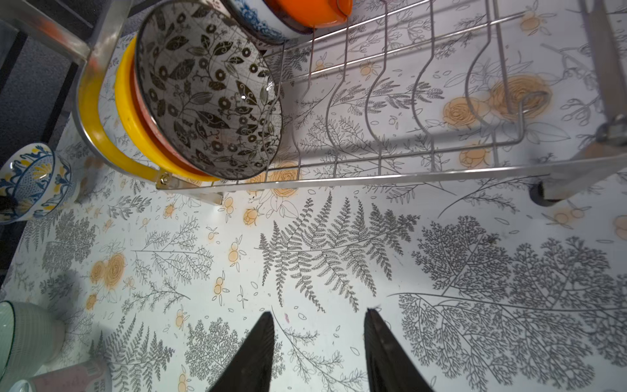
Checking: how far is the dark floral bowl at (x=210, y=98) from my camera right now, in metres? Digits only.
0.20
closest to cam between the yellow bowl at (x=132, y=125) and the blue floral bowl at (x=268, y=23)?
yellow bowl
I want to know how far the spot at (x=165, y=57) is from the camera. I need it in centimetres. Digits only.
16
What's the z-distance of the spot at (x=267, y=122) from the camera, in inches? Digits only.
9
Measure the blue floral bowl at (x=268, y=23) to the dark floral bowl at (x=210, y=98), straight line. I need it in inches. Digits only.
3
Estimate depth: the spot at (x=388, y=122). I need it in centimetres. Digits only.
21
